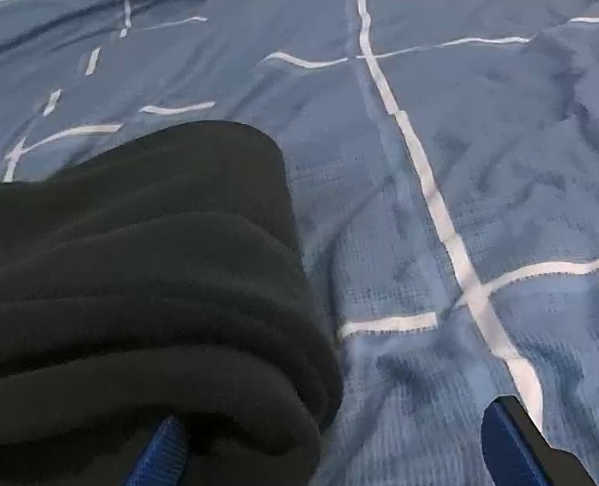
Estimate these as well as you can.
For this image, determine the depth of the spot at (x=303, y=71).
approx. 38.4 cm
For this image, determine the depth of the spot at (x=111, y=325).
approx. 11.3 cm
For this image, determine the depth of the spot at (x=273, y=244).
approx. 15.4 cm
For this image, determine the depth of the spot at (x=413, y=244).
approx. 21.6 cm
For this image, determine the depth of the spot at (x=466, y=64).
approx. 37.0 cm
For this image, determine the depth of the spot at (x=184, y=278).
approx. 12.2 cm
